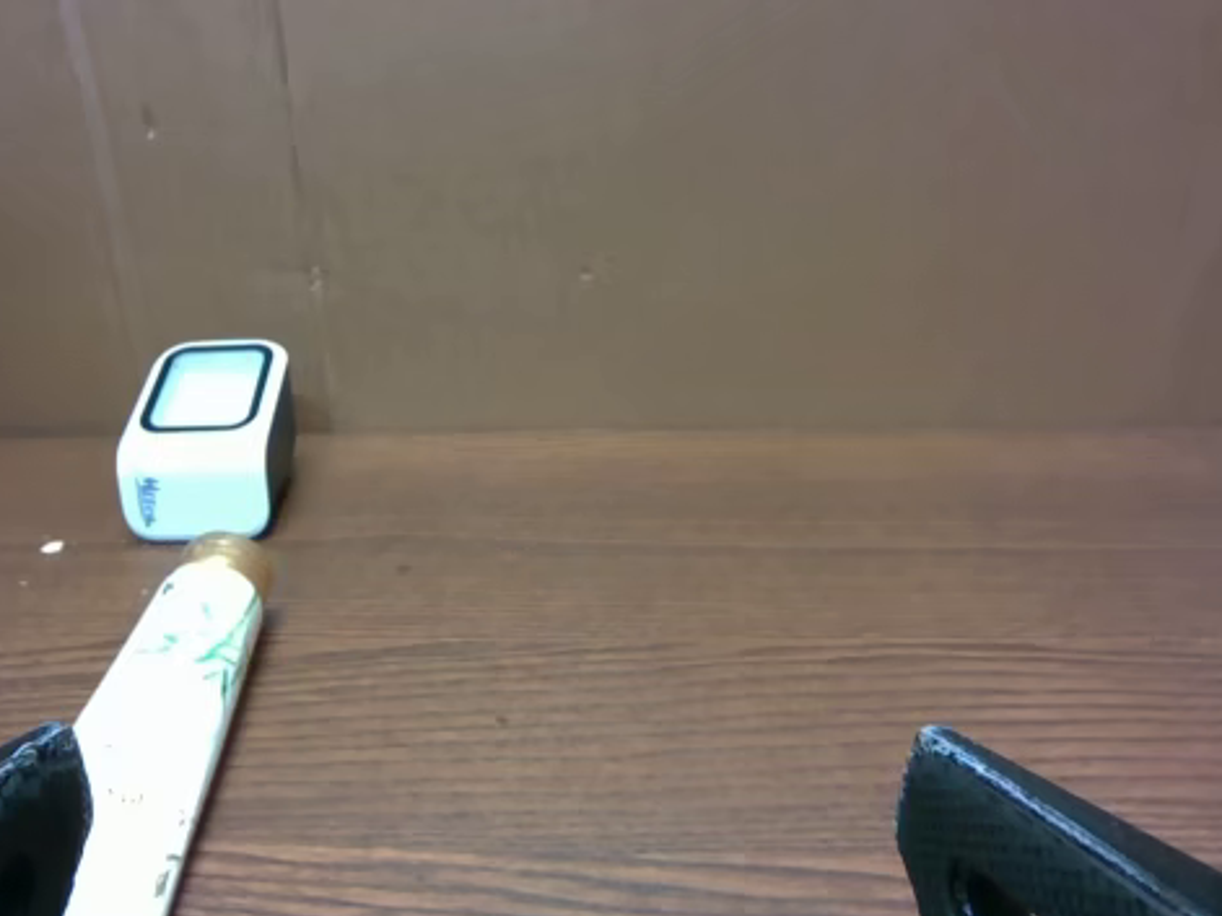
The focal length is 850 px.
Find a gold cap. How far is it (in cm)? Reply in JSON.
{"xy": [239, 554], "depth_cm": 42.2}
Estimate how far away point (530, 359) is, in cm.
62.3
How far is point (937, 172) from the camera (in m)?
0.542
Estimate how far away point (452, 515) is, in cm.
53.1
